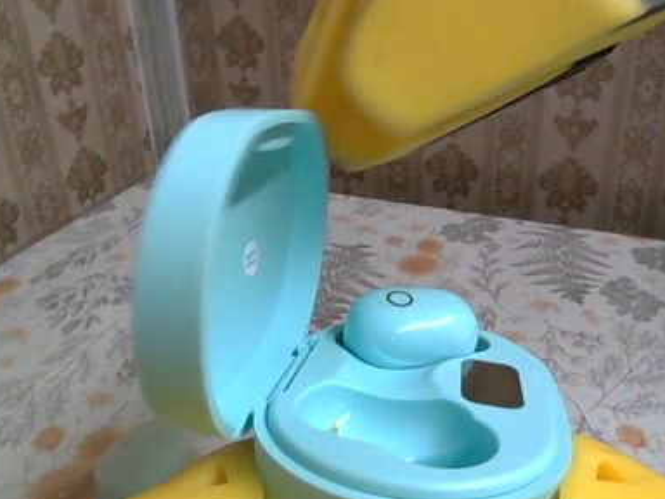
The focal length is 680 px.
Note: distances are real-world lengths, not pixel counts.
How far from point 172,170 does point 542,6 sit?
0.169ft

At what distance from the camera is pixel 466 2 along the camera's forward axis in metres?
0.087

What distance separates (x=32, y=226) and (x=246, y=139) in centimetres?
78.4

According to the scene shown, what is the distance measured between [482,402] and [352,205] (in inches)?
28.08

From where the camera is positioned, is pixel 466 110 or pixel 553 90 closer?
pixel 466 110

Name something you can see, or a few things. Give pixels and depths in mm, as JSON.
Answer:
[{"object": "pale blue charging case", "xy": [407, 466], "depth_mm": 70}]

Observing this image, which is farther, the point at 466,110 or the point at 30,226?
the point at 30,226

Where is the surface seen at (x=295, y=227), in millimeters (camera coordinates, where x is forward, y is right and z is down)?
(115, -6, -4)

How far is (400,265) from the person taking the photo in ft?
2.188

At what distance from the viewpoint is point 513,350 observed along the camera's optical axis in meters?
0.105

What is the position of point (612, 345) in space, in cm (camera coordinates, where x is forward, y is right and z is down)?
(53.7, 23.0, 7.9)

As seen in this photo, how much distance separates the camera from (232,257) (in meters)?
0.095

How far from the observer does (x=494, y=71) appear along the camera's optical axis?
0.089 meters

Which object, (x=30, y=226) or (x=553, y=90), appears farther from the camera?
(x=30, y=226)

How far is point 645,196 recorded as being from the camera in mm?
733

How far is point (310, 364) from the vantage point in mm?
96

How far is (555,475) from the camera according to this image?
72mm

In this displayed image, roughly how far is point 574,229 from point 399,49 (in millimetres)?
674
